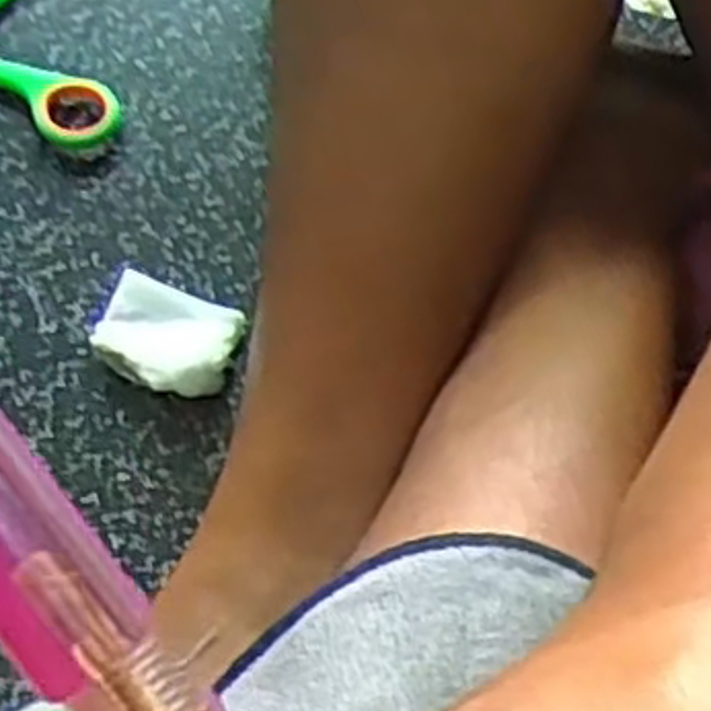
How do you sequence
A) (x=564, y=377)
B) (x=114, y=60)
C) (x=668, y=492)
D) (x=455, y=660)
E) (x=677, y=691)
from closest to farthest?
(x=677, y=691), (x=668, y=492), (x=455, y=660), (x=564, y=377), (x=114, y=60)

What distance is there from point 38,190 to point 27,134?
0.082ft

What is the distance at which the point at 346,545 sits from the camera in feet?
1.45

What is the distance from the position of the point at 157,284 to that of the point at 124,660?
396 millimetres

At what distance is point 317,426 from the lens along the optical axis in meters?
0.44

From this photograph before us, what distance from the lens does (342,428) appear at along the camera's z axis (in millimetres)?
443

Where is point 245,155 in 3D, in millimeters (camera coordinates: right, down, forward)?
(-45, -82, 562)

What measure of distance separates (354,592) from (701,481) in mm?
138

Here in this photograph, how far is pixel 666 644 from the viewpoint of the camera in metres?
0.18

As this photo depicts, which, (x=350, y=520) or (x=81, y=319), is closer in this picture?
(x=350, y=520)

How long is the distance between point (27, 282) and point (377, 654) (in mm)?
278

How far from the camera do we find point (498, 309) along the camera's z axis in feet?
1.50

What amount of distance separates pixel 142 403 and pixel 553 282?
0.17m

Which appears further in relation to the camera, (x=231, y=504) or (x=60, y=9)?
(x=60, y=9)

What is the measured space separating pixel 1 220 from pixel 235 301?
0.329 feet

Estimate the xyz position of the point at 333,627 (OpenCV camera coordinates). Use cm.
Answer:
(-0.5, 6.6, 33.0)

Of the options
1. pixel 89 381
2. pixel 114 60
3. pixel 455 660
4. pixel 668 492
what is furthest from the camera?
pixel 114 60

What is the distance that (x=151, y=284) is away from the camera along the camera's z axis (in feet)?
1.72

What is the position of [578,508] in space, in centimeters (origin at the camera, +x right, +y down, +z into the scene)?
(6.3, 4.3, 38.3)

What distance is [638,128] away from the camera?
50.1 centimetres

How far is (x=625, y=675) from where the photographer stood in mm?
179

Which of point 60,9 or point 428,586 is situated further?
point 60,9

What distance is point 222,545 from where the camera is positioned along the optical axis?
441 millimetres
